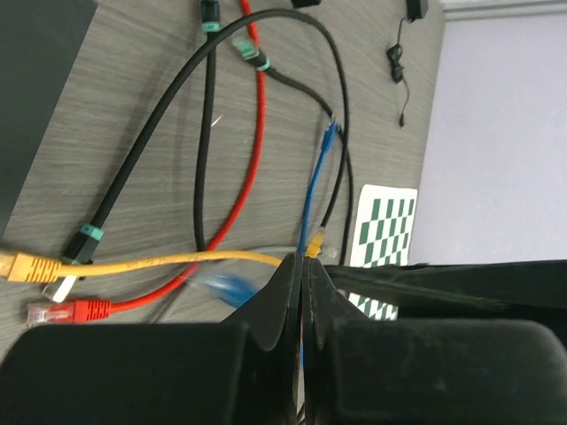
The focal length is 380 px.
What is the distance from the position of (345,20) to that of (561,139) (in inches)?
22.69

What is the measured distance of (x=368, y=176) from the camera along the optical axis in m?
0.585

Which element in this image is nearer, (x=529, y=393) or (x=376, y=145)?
(x=529, y=393)

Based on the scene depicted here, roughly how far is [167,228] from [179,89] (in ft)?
0.320

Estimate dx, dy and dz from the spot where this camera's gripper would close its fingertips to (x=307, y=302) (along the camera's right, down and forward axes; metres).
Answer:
(0.000, 0.003, -0.056)

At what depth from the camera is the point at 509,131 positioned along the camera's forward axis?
78.4 cm

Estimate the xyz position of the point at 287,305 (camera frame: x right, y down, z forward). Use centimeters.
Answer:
(0.1, 2.2, 9.1)

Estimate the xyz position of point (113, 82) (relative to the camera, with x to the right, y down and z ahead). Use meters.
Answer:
(-0.098, -0.075, 0.228)

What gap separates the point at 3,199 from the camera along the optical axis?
0.170 m

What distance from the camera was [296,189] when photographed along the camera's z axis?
41.7 centimetres

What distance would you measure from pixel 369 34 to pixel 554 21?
1.674 feet

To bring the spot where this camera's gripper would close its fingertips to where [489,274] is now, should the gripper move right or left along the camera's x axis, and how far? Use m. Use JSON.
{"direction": "right", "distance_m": 0.087}

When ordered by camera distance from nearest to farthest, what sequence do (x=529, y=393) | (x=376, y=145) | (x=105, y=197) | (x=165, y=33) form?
1. (x=529, y=393)
2. (x=105, y=197)
3. (x=165, y=33)
4. (x=376, y=145)

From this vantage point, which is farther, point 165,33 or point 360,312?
point 165,33

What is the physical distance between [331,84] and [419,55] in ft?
1.174

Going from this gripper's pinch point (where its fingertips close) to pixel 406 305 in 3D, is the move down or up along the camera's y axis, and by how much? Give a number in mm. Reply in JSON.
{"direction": "down", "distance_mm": 27}

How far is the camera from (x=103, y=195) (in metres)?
0.234

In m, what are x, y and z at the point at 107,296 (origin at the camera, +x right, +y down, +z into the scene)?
(-0.111, 0.053, 0.248)

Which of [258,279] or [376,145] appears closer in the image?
[258,279]

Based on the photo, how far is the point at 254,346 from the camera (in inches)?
1.65

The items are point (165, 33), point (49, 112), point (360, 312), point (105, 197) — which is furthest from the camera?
point (165, 33)

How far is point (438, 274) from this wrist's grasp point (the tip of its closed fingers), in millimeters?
68

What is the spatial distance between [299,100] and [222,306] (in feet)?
0.713

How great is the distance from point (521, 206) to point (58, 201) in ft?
2.774

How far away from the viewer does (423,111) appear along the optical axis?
79.0 centimetres

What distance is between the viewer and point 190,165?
11.27 inches

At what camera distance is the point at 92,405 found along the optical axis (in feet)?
0.101
